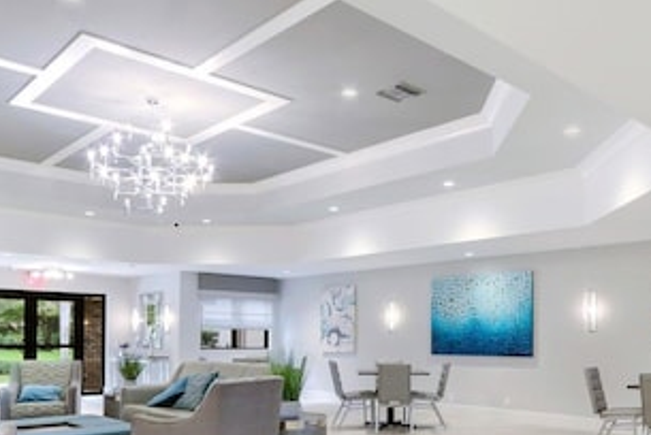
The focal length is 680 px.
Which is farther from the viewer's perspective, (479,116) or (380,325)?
(380,325)

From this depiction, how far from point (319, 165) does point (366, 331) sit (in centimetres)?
440

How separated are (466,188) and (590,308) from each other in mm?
2532

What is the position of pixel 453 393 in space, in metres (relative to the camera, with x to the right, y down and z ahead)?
(2.16, 2.96, 11.00)

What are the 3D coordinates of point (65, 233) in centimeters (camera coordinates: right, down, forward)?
(-424, 30, 1134)

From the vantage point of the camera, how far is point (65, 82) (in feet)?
20.9

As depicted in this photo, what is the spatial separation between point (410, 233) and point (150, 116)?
4.40 m

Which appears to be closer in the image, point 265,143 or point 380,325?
point 265,143

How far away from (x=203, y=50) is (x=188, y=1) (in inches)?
33.6

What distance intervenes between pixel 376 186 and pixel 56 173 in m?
4.59

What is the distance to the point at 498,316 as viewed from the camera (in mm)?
10496

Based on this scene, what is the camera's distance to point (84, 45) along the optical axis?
18.2ft

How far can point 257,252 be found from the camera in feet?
39.9

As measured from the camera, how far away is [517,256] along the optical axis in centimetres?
1045

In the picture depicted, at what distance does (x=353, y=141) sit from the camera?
821 centimetres

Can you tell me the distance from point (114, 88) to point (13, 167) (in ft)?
12.4

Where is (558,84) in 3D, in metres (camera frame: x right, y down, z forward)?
(1.74, -0.98, 5.08)

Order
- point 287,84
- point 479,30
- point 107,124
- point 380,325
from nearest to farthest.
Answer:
point 479,30 < point 287,84 < point 107,124 < point 380,325

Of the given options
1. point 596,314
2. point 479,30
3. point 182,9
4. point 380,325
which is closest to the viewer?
point 479,30

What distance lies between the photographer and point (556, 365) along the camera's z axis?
9.69 meters

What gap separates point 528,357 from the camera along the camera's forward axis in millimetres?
10014

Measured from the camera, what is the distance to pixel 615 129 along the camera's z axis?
6593 mm

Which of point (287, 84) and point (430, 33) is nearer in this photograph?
point (430, 33)
